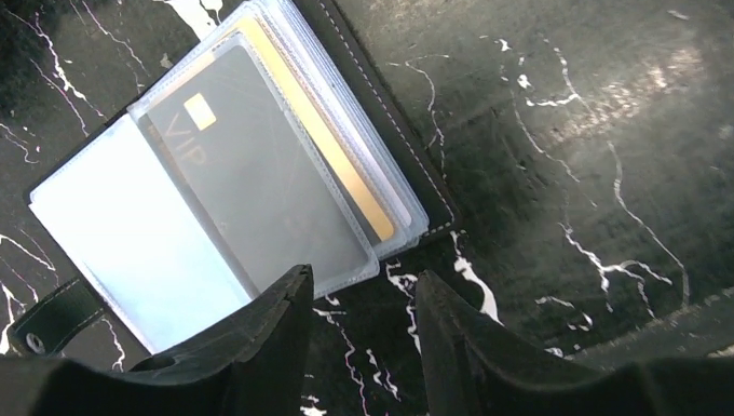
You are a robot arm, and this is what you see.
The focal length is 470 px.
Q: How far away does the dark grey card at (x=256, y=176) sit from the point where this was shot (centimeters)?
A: 16.7 centimetres.
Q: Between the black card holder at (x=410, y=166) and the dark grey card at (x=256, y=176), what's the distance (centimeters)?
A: 5.5 centimetres.
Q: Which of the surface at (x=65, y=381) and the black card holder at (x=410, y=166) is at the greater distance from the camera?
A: The black card holder at (x=410, y=166).
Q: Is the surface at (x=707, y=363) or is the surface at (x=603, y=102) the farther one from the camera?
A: The surface at (x=603, y=102).
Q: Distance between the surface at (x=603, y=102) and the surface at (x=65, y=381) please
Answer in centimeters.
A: 16.3 centimetres.
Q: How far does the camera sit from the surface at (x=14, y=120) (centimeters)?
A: 19.3 centimetres.
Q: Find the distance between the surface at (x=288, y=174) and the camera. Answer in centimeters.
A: 16.3 centimetres.
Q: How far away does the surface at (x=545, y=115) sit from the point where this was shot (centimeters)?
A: 15.8 centimetres.
